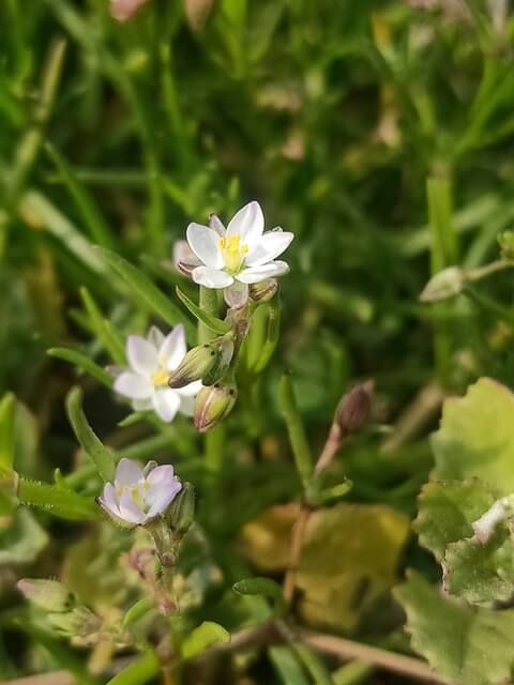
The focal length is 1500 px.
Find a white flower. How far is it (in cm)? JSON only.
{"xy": [237, 253], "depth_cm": 13.9}
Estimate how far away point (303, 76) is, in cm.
19.6
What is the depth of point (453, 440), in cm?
15.8
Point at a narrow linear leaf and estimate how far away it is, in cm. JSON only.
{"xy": [296, 429], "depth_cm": 15.1}
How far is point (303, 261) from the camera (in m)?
0.185
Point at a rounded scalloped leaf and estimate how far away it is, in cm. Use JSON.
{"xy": [449, 512], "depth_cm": 15.2}
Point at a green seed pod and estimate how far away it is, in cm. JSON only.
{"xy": [214, 404], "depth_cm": 13.8}
